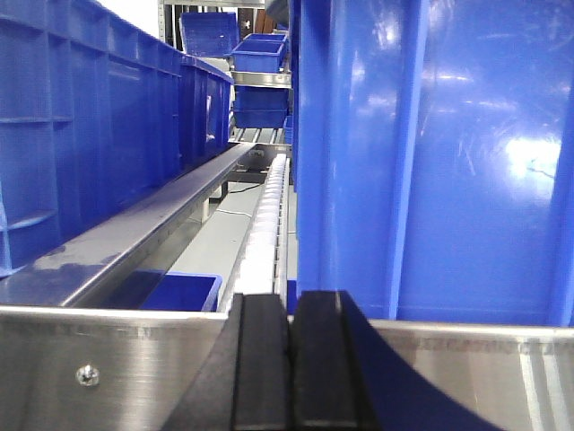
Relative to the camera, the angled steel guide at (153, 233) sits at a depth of 34 centimeters.
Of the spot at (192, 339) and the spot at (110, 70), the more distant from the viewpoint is the spot at (110, 70).
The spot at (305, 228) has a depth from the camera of 22 centimeters.
